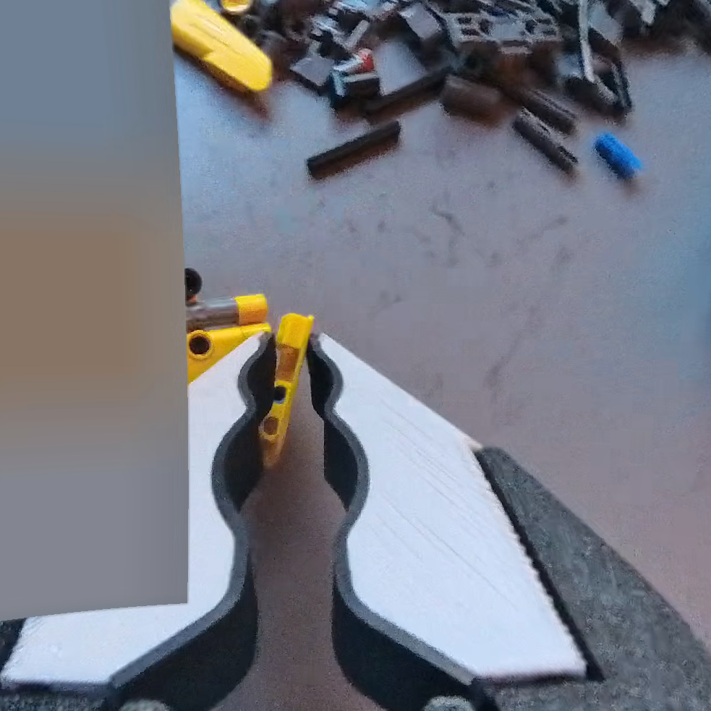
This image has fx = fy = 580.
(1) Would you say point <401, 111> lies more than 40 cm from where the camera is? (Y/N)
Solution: N
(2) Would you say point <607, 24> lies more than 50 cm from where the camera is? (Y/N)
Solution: N
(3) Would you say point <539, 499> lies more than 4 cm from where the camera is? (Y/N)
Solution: Y
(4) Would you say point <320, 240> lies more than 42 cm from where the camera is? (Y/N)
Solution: N
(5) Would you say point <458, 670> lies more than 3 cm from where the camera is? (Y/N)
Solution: Y
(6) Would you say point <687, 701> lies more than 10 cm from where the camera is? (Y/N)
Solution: N
